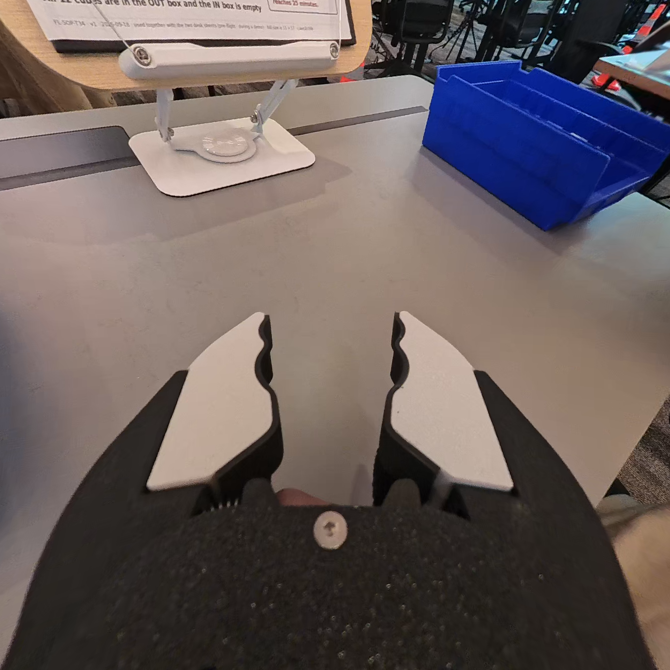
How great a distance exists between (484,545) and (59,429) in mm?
262

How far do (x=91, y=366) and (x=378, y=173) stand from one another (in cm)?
42.9

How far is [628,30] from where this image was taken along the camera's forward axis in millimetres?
3569

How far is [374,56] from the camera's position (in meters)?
3.082

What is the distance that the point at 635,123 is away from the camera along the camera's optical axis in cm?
41.4

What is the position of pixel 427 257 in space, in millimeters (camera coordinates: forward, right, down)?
(338, 112, -93)

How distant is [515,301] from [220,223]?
35.0cm

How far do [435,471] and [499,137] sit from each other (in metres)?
0.488

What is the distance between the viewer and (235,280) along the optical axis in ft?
0.933

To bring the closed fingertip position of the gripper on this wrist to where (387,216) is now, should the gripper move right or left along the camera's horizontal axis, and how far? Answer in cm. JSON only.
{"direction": "right", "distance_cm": 7.1}

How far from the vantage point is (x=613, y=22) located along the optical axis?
5.211 feet

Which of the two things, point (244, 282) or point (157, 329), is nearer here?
point (157, 329)

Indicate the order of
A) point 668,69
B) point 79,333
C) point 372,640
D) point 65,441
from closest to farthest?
point 372,640 < point 65,441 < point 79,333 < point 668,69

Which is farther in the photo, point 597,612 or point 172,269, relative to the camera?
point 172,269

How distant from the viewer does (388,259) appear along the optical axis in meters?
0.328

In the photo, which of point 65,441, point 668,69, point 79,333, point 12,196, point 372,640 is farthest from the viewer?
point 12,196

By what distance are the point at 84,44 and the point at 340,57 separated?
9.67 inches

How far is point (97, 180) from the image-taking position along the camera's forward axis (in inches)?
13.49

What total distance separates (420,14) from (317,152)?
2.842 m

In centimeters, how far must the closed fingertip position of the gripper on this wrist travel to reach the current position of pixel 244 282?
17.3

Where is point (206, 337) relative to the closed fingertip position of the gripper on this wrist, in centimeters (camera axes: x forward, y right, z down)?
(10.3, -11.1, 1.2)

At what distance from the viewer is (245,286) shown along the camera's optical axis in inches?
11.09

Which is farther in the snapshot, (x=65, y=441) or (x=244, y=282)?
(x=244, y=282)

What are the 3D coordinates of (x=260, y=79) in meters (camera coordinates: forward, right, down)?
(0.289, -0.077, -0.264)

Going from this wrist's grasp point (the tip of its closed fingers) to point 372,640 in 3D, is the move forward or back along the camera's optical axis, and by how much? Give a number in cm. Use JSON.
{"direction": "back", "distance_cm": 10.5}

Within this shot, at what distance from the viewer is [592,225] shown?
0.421 metres

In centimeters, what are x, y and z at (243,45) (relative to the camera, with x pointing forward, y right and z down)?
(26.6, -8.6, -27.4)
